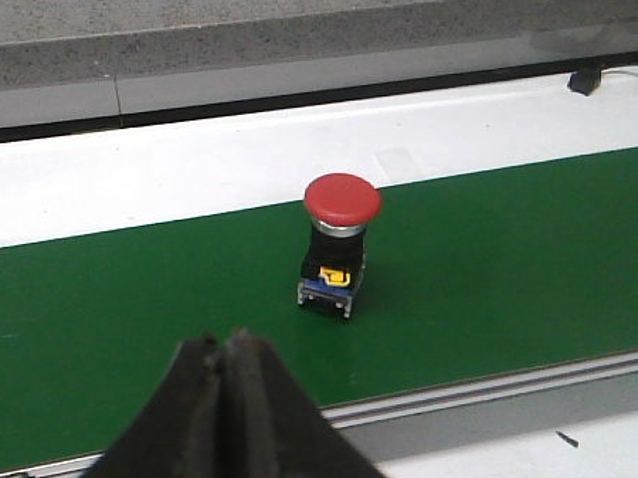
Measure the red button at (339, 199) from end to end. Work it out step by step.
True span ≈ 3.7 cm
Endpoints: (304, 199), (380, 199)
Apparent span = 380 − 304 = 76 px
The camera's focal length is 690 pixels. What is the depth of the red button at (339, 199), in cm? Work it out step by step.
Distance from the camera = focal length × true span ÷ apparent span = 690 × 3.7 ÷ 76 = 33.6 cm
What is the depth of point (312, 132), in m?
0.610
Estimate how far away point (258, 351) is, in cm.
10.8
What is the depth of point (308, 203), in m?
0.341
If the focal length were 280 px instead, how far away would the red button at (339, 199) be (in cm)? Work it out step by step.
Distance from the camera = focal length × true span ÷ apparent span = 280 × 3.7 ÷ 76 = 13.6 cm
